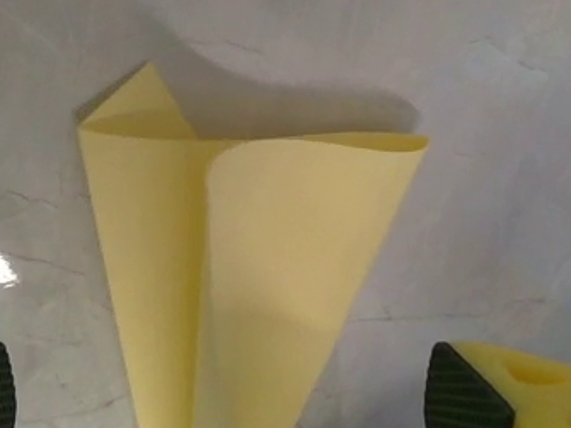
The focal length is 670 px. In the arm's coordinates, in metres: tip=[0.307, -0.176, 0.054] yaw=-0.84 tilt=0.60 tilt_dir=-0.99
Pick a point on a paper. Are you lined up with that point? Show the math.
Paper: at (248, 258)
Going straight down, the gripper lands at: (99, 235)
Error right in the image ≈ 0.031 m
Error up in the image ≈ -0.018 m
Image right, in the arm's axes = (cos(yaw), sin(yaw)) = (cos(-0.84), sin(-0.84)) = (0.667, -0.745)
Image up, in the arm's axes = (-sin(yaw), cos(yaw)) = (0.745, 0.667)
Move = error right · image right + error up · image up = 0.031 · (0.667, -0.745) + (-0.018) · (0.745, 0.667) = (0.007, -0.035) m
Target = tip + move = (0.307, -0.176) + (0.007, -0.035) = (0.314, -0.211) m
Distance to move = √(0.007² + (-0.035)²) = 0.036 m
Lined up (within 0.02 m)? 0.036 ≥ 0.02, so no
